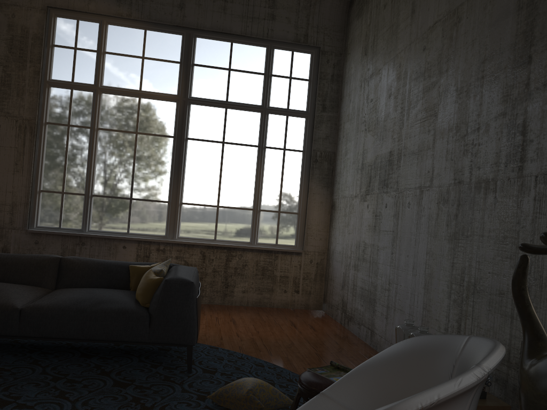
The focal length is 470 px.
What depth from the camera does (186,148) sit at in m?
7.55

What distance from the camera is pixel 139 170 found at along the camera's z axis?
743 centimetres

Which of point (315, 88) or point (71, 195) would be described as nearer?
point (71, 195)

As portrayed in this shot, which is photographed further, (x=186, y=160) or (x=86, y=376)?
(x=186, y=160)

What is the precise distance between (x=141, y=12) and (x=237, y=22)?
4.90 ft

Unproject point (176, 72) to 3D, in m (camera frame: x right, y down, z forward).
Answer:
(-1.55, -2.34, 7.51)

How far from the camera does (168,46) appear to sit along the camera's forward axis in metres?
7.48

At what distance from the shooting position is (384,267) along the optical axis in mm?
5500

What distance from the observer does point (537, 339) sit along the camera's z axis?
92.1 inches

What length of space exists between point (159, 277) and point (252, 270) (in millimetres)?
3493

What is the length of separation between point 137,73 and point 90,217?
92.8 inches

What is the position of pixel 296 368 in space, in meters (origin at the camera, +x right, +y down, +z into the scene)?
(0.22, 1.44, 4.58)

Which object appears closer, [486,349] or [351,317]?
[486,349]

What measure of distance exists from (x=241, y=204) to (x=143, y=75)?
2.53m

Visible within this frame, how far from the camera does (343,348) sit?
550 cm

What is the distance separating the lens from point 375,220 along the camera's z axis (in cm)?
588

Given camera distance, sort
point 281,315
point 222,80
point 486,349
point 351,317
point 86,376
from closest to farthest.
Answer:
point 486,349 < point 86,376 < point 351,317 < point 281,315 < point 222,80

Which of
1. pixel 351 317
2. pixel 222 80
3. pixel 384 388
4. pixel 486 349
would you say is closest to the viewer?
pixel 486 349

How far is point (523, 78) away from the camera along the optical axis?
3.36m

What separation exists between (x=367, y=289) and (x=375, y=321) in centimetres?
47

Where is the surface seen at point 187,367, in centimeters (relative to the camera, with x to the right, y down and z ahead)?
(-75, 130, 417)

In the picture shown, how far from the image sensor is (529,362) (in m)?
2.28

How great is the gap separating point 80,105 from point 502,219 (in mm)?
6260
